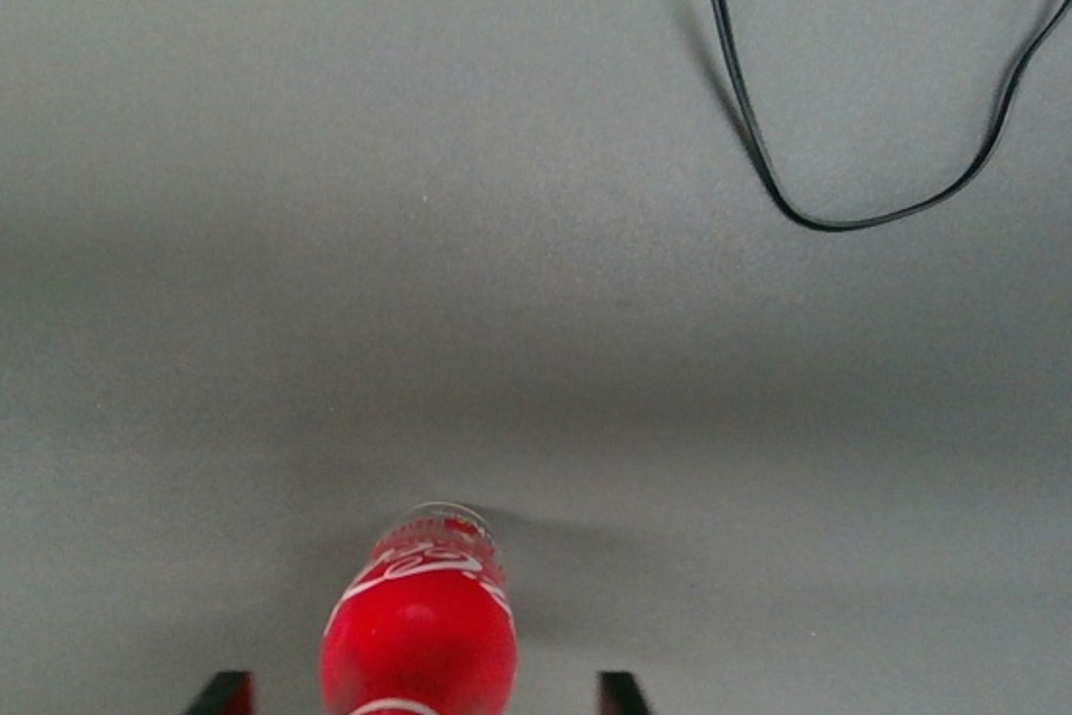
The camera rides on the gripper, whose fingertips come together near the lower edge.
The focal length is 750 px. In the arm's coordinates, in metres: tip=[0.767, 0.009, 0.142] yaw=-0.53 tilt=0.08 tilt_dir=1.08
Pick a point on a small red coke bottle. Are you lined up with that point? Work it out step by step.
Small red coke bottle: at (421, 653)
Going straight down, the gripper lands at: (415, 699)
Error right in the picture ≈ 0.002 m
Error up in the picture ≈ 0.007 m
Picture right, in the arm's axes = (cos(yaw), sin(yaw)) = (cos(-0.53), sin(-0.53)) = (0.863, -0.506)
Picture up, in the arm's axes = (-sin(yaw), cos(yaw)) = (0.506, 0.863)
Move = error right × picture right + error up × picture up = 0.002 × (0.863, -0.506) + 0.007 × (0.506, 0.863) = (0.005, 0.005) m
Target = tip + move = (0.767, 0.009) + (0.005, 0.005) = (0.772, 0.014) m
Distance to move = √(0.005² + 0.005²) = 0.007 m
Lined up (within 0.02 m)? 0.007 < 0.02, so yes
